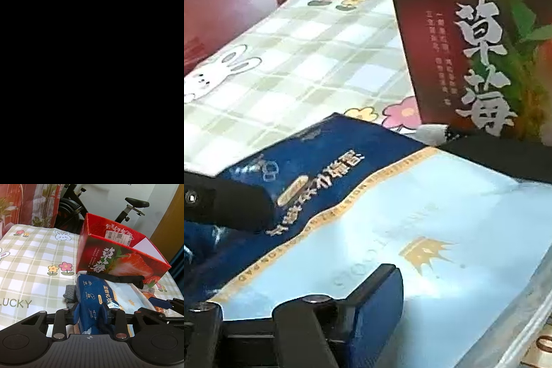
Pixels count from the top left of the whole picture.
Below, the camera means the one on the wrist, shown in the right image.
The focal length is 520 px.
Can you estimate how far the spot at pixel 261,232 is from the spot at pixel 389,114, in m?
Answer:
approximately 0.215 meters
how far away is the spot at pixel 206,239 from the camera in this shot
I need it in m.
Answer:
approximately 0.208 meters
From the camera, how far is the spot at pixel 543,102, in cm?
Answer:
approximately 26.6 centimeters
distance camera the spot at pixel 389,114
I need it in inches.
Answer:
approximately 15.7 inches
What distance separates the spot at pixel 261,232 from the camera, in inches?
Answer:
approximately 8.1 inches
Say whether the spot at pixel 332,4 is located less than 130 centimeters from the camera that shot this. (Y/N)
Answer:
Y
